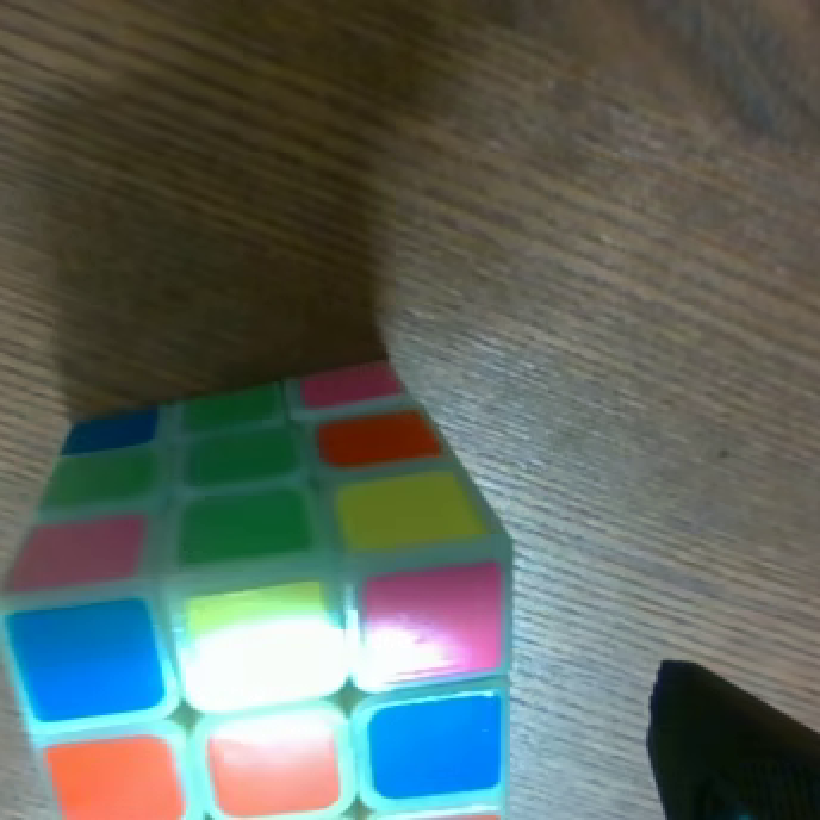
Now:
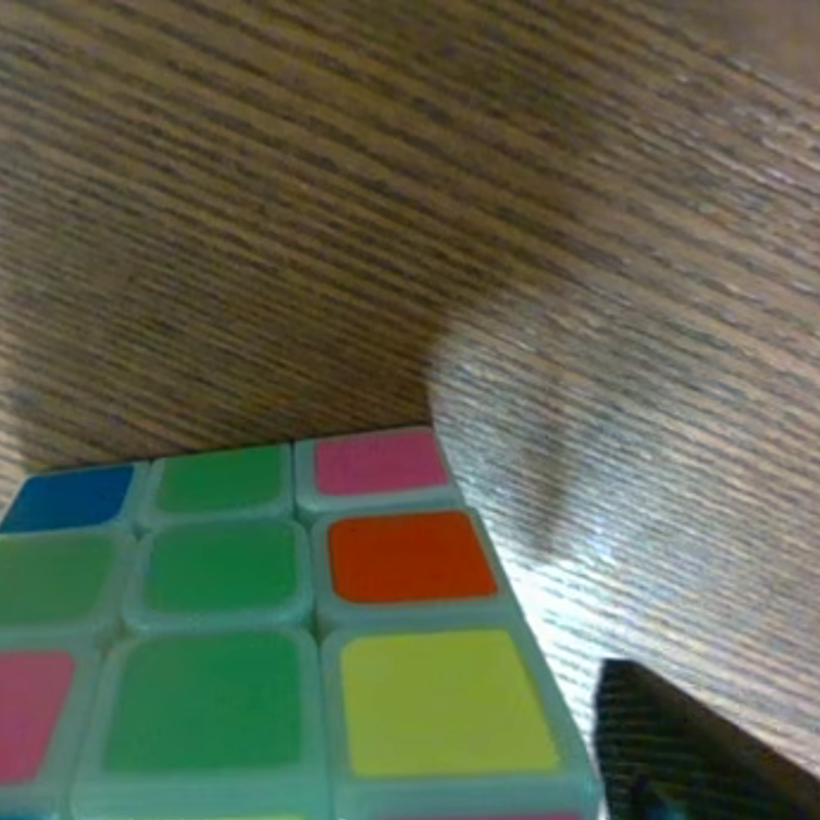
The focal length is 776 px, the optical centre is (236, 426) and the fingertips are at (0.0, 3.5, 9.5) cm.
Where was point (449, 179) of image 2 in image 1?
[388, 168]
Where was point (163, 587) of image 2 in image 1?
[200, 472]
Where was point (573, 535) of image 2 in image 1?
[506, 443]
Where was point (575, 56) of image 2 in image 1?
[472, 72]
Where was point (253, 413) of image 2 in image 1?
[250, 360]
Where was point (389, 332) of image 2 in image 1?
[351, 288]
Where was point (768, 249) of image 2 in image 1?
[628, 208]
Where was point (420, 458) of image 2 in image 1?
[380, 378]
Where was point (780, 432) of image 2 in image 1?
[654, 349]
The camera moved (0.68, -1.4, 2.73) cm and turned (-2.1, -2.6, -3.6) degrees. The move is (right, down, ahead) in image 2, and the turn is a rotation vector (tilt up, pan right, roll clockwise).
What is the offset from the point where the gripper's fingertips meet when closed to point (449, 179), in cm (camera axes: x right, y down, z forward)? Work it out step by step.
Same point in image 1: (388, 168)
Lens distortion: small
Without the rotation = (388, 168) rotated by (2.1, 2.6, 3.6) degrees = (444, 145)
Parallax in y = 145 − 179 = -34 px
Pixels from centre = 145 − 426 = -281 px
Depth = (focal length × move down − pixels from centre × move ahead) ÷ parallax = (776 × (-1.4) − (-281) × 2.73) ÷ (-34) = (-1086.4 − (-767.13)) ÷ (-34) = -319.27 ÷ (-34) = 9.4 cm
Right of the camera = (x − centre x) × depth ÷ focal length = (449 − 236) × 9.4 ÷ 776 = 2.6 cm
Down from the camera = (y − centre y) × depth ÷ focal length = (179 − 426) × 9.4 ÷ 776 = -3.0 cm
From the fingertips = (right, down, depth) − fingertips = (2.6, -3.0, 9.4) − (0.0, 3.5, 9.5) = (2.6, -6.5, -0.1) cm
Would closing now pinch that exact spot? no
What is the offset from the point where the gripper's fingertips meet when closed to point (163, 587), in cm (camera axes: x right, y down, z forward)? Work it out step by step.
Same point in image 1: (200, 472)
Lens distortion: small
Without the rotation = (200, 472) rotated by (2.1, 2.6, 3.6) degrees = (233, 442)
Parallax in y = 442 − 587 = -145 px
Pixels from centre = 442 − 426 = 16 px
Depth = (focal length × move down − pixels from centre × move ahead) ÷ parallax = (776 × (-1.4) − 16 × 2.73) ÷ (-145) = (-1086.4 − 43.68) ÷ (-145) = -1130.08 ÷ (-145) = 7.8 cm
Right of the camera = (x − centre x) × depth ÷ focal length = (163 − 236) × 7.8 ÷ 776 = -0.7 cm
Down from the camera = (y − centre y) × depth ÷ focal length = (587 − 426) × 7.8 ÷ 776 = 1.6 cm
From the fingertips = (right, down, depth) − fingertips = (-0.7, 1.6, 7.8) − (0.0, 3.5, 9.5) = (-0.7, -1.9, -1.7) cm
Would closing now pinch that exact spot? no
